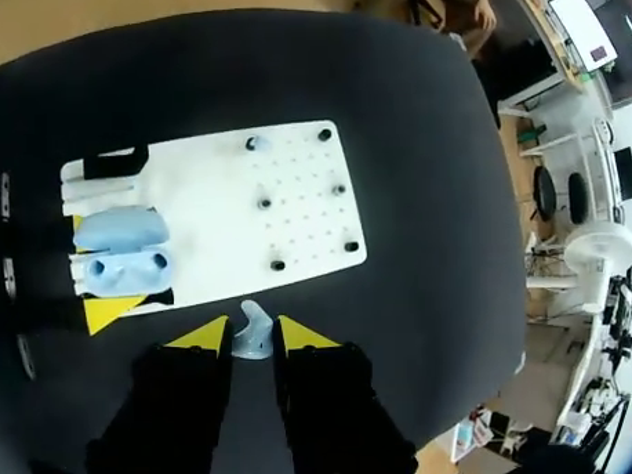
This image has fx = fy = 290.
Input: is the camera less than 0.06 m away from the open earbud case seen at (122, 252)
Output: No
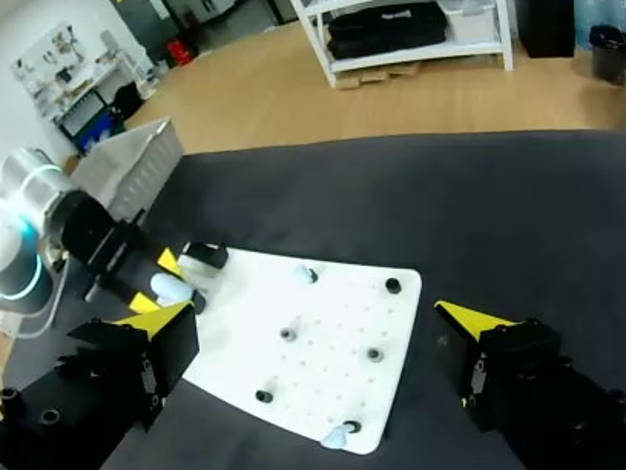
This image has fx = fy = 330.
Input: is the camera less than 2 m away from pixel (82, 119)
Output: No
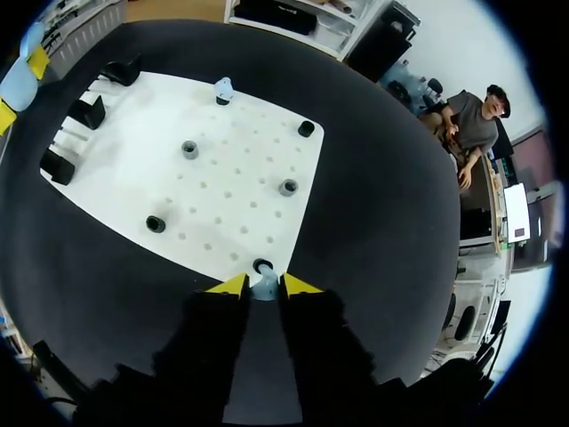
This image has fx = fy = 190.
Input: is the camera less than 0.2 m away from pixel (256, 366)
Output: Yes
